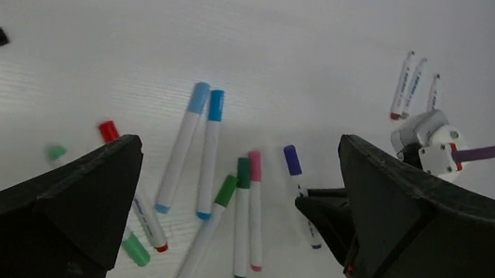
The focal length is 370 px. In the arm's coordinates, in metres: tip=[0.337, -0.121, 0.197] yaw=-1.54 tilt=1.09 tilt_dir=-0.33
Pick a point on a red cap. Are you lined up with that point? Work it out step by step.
Red cap: at (107, 128)
Going straight down, the gripper lands at: (125, 137)
Offset right in the image: about -0.016 m
Offset up in the image: about 0.007 m
Image right, in the arm's axes = (cos(yaw), sin(yaw)) = (cos(-1.54), sin(-1.54)) = (0.031, -1.000)
Image up, in the arm's axes = (-sin(yaw), cos(yaw)) = (1.000, 0.031)
Move = offset right * image right + offset up * image up = -0.016 * (0.031, -1.000) + 0.007 * (1.000, 0.031) = (0.007, 0.016) m
Target = tip + move = (0.337, -0.121) + (0.007, 0.016) = (0.344, -0.105) m
Length of the move = sqrt(0.007^2 + 0.016^2) = 0.017 m
Lined up (within 0.02 m)? 0.017 < 0.02, so yes
